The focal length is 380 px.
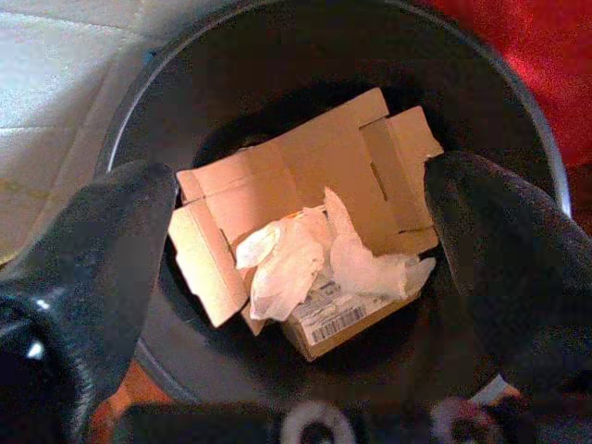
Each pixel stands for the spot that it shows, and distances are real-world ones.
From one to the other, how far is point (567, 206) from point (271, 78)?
0.236 meters

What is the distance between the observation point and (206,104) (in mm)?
305

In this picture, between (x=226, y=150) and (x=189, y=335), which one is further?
(x=226, y=150)

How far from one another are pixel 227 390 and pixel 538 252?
10.00 inches

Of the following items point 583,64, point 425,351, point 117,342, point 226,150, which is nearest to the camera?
point 117,342

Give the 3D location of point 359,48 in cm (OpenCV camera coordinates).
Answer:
(5.0, -13.4, 29.4)

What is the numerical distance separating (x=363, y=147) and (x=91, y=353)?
0.312 metres

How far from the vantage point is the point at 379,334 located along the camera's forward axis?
0.340 meters

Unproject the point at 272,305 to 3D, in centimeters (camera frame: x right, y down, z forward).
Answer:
(-2.1, 8.1, 34.6)

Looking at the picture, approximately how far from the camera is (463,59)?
0.252m

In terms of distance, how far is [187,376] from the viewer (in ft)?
0.805

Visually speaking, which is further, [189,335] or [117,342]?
[189,335]

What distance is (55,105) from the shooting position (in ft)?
0.882

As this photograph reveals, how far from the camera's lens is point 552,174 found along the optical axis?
0.764 ft

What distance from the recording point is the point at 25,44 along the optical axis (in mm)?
212

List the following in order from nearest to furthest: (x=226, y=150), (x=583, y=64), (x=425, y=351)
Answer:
(x=583, y=64) < (x=425, y=351) < (x=226, y=150)

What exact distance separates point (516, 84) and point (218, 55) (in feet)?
0.659

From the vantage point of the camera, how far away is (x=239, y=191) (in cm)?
36.8

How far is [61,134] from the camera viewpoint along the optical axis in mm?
302

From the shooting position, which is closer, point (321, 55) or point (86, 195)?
point (86, 195)

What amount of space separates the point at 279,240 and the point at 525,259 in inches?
12.00

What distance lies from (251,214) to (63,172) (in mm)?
184

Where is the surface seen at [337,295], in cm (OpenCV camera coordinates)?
(3.9, 7.2, 34.7)
